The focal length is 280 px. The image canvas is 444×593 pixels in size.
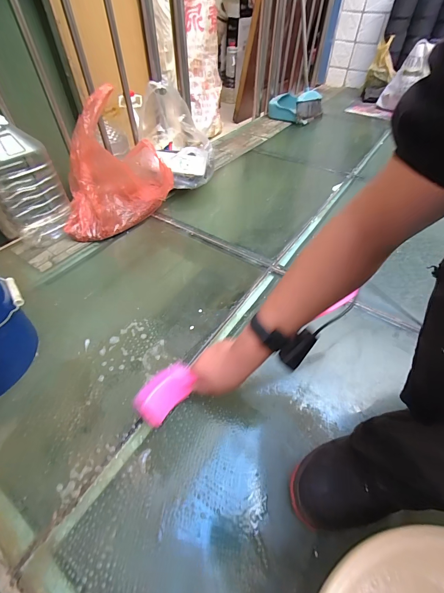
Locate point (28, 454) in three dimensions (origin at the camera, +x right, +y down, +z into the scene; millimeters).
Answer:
(-308, 251, 440)

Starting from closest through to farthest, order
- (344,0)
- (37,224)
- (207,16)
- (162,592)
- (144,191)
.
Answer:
1. (162,592)
2. (37,224)
3. (144,191)
4. (207,16)
5. (344,0)

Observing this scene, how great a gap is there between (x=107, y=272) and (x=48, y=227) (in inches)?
9.07

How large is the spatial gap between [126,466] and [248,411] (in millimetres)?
213

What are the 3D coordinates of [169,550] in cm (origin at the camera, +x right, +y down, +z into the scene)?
(-6.9, 33.3, 36.4)

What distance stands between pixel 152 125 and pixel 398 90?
4.876 ft

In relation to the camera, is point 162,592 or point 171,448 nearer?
point 162,592

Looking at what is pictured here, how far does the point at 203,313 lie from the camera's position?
62.6cm

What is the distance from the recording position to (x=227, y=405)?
490 mm

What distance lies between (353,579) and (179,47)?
5.350ft

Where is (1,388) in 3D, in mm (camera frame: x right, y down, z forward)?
(-402, 168, 506)

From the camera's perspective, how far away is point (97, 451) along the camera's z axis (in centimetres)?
44.3

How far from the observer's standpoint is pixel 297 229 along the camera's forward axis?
86.7 cm

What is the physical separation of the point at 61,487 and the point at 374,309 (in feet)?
2.238

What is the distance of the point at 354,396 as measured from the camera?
50.7 cm

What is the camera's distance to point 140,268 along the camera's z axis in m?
0.835

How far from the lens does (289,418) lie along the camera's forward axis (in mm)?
479

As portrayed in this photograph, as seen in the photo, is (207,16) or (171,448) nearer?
(171,448)

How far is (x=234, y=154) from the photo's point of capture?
125.1 cm

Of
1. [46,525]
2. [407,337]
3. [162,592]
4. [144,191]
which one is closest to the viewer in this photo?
[162,592]

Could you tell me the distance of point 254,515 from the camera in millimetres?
388

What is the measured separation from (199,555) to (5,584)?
0.239 meters

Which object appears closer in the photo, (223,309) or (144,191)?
(223,309)
